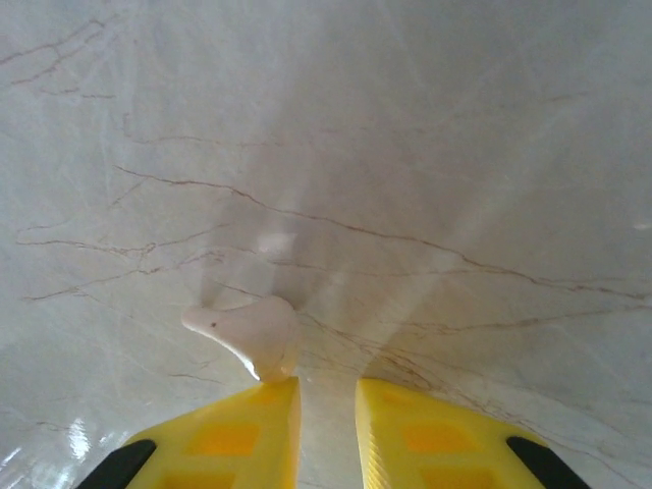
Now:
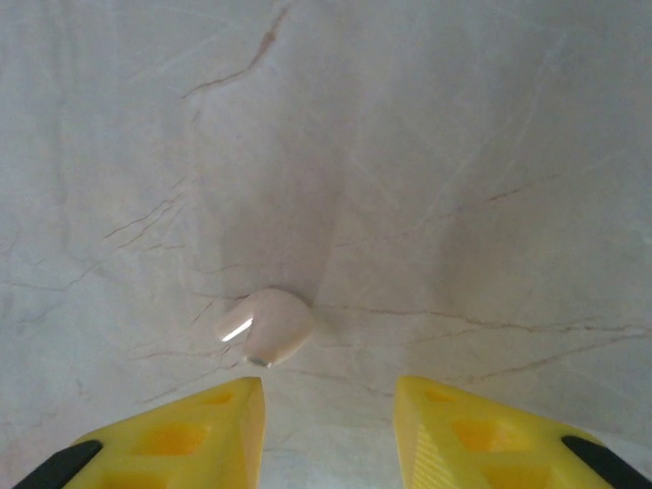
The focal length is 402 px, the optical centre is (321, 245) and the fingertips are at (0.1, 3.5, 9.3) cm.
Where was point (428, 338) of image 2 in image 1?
[409, 273]
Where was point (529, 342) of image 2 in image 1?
[526, 297]
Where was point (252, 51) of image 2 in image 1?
out of view
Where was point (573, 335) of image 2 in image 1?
[581, 295]
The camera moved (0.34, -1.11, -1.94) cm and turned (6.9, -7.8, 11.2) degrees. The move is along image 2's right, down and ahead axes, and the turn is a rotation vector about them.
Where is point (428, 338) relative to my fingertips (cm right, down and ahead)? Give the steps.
Same point in image 1: (409, 273)
Lens distortion: small
With the camera's turn undone = (409, 273) rotated by (-6.9, 7.8, -11.2) degrees = (479, 300)
Parallax in x = 479 - 428 = 51 px
Pixels from centre = 479 - 321 = 158 px
Depth = (focal length · move right - pixels from centre · move ahead) / parallax = (402 · 0.34 - 158 · (-1.94)) / 51 = (136.68 - (-306.52)) / 51 = 443.2 / 51 = 8.7 cm
Right of the camera = (x - centre x) · depth / focal length = (428 - 321) · 8.7 / 402 = 2.3 cm
Down from the camera = (y - centre y) · depth / focal length = (338 - 245) · 8.7 / 402 = 2.0 cm
From the fingertips = (right, down, depth) - fingertips = (2.3, 2.0, 8.7) - (0.1, 3.5, 9.3) = (2.2, -1.5, -0.6) cm
Would the fingertips close on that exact spot? maybe
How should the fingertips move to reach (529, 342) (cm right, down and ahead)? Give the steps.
Same point in image 1: (526, 297)
Lens distortion: small
With the camera's turn undone = (526, 297) rotated by (-6.9, 7.8, -11.2) degrees = (617, 302)
Parallax in x = 617 - 529 = 88 px
Pixels from centre = 617 - 321 = 296 px
Depth = (focal length · move right - pixels from centre · move ahead) / parallax = (402 · 0.34 - 296 · (-1.94)) / 88 = (136.68 - (-574.24)) / 88 = 710.92 / 88 = 8.1 cm
Right of the camera = (x - centre x) · depth / focal length = (529 - 321) · 8.1 / 402 = 4.2 cm
Down from the camera = (y - centre y) · depth / focal length = (342 - 245) · 8.1 / 402 = 2.0 cm
From the fingertips = (right, down, depth) - fingertips = (4.2, 2.0, 8.1) - (0.1, 3.5, 9.3) = (4.1, -1.5, -1.2) cm
Would the fingertips close on that exact spot? no
